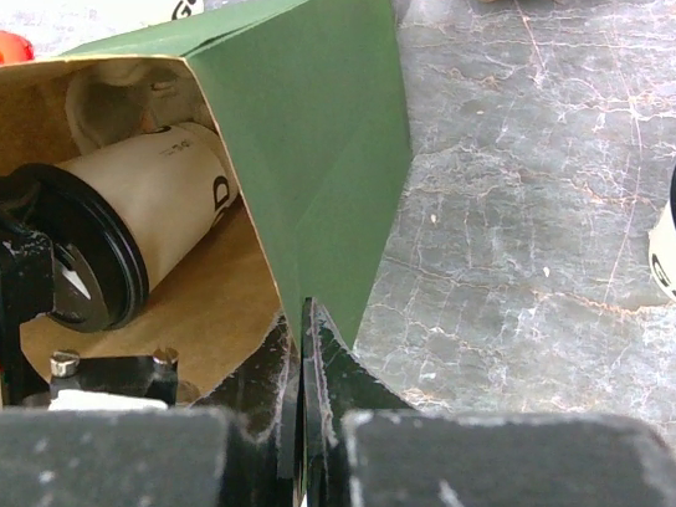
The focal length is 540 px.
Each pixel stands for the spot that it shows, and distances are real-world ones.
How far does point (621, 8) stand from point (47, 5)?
0.475 meters

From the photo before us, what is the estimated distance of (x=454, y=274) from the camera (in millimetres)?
330

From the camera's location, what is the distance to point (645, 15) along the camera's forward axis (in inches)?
13.02

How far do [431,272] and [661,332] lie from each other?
0.411 ft

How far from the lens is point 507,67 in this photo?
0.348 meters

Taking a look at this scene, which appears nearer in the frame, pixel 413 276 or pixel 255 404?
pixel 255 404

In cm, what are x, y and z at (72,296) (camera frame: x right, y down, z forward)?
(-10.7, 1.7, 20.9)

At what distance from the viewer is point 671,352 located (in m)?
0.290

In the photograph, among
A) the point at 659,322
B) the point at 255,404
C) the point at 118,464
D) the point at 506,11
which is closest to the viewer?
the point at 118,464

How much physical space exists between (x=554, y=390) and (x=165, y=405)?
0.253 metres

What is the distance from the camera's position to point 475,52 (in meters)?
0.356

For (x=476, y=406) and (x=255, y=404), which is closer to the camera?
(x=255, y=404)

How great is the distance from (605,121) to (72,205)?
294mm

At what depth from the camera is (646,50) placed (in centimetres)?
32.6

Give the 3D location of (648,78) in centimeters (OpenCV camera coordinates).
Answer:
(18.1, -10.2, 32.3)

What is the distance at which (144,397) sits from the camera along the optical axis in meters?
0.106

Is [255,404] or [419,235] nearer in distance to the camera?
[255,404]

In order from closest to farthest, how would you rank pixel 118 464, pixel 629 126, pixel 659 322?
pixel 118 464 < pixel 659 322 < pixel 629 126

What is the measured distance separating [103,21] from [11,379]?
1.382ft

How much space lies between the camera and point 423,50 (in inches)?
14.43

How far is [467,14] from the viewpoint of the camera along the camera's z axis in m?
0.363

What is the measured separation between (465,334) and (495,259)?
0.049m

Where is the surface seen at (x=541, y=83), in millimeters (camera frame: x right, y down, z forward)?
(126, -105, 340)
